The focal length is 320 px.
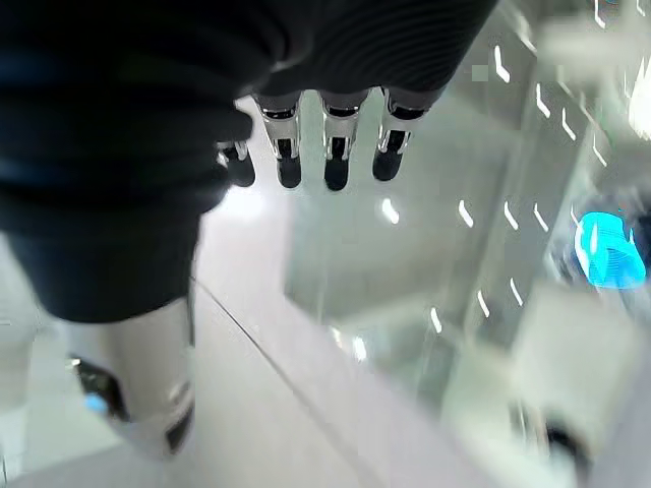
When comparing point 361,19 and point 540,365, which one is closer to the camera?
point 361,19

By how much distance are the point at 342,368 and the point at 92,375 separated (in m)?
0.636

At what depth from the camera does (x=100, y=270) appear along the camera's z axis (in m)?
0.060

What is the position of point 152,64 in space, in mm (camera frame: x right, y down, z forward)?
(-24, -30, 50)

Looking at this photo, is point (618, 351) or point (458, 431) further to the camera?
point (458, 431)

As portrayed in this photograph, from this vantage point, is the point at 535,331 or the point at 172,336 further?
the point at 535,331

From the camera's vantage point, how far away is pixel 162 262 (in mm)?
65

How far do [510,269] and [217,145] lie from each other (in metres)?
0.474

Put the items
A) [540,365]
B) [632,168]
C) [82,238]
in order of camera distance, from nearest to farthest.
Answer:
1. [82,238]
2. [632,168]
3. [540,365]

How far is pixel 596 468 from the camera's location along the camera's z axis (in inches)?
14.25

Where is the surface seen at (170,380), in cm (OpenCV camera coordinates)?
(-4.1, 3.5, 9.4)

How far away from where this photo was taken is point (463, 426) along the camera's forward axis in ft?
1.612

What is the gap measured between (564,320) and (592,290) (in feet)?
0.155

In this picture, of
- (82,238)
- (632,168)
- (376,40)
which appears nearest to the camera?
(82,238)

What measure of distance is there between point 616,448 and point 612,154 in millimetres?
329

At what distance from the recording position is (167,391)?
9.4 cm

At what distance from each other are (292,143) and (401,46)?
0.354ft

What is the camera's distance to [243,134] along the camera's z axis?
8.1 centimetres

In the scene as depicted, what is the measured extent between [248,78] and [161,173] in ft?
0.094

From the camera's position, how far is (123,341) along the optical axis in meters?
0.079

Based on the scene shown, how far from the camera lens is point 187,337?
0.094m

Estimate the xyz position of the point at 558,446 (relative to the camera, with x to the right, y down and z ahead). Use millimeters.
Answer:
(304, 229, 391)

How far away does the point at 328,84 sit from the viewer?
0.302ft
